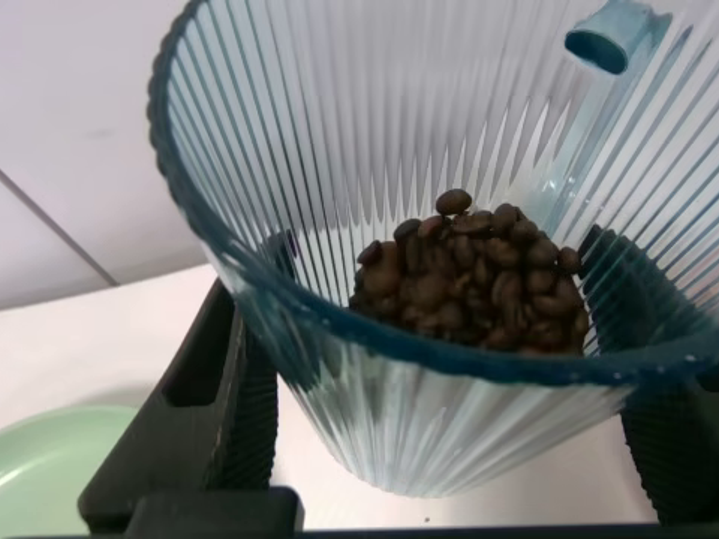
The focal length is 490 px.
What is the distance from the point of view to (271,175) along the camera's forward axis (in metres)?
0.109

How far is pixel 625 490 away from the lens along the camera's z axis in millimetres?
216

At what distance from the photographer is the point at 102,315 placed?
35.7 cm

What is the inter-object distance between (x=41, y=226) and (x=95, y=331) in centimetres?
8.7

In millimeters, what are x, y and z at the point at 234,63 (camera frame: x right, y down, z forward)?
(-23, -38, 91)

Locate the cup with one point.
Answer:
[496, 270]

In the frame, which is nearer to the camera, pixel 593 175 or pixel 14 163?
pixel 593 175

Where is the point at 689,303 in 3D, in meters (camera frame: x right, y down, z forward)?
(0.059, 0.006, 0.082)

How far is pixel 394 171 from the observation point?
135mm

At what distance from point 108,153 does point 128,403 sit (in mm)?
164

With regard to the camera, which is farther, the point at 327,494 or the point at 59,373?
the point at 59,373

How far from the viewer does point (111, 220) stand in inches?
14.62

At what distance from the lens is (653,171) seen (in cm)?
9.4

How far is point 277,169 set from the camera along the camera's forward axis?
0.111m

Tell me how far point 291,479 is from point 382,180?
185 millimetres

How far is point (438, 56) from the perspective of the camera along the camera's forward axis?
115 mm

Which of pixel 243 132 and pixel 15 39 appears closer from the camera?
pixel 243 132

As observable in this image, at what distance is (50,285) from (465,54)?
40.0 centimetres
